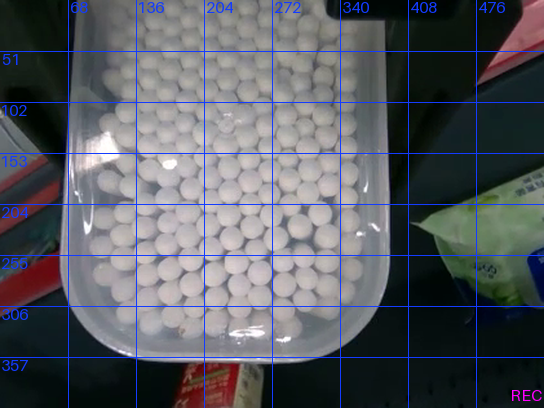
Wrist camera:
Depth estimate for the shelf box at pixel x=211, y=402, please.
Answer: 39.9 cm
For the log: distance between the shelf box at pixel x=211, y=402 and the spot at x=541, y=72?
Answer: 37.7 cm
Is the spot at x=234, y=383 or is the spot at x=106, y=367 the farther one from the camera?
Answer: the spot at x=106, y=367
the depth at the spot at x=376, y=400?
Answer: 47.2 cm
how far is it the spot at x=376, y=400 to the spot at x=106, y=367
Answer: 30.3 cm
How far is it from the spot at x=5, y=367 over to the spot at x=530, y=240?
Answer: 54.8 cm
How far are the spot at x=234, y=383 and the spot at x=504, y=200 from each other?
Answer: 28.5 cm
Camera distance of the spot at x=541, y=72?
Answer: 27.1 cm
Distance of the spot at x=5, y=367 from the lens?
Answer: 49.3 cm
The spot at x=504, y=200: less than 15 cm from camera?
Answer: nope
